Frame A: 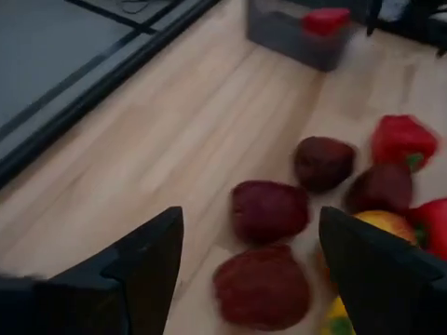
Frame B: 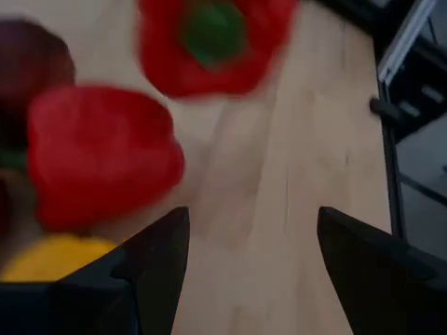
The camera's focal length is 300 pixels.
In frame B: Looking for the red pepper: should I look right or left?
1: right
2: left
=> 2
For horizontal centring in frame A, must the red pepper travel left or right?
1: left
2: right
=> 1
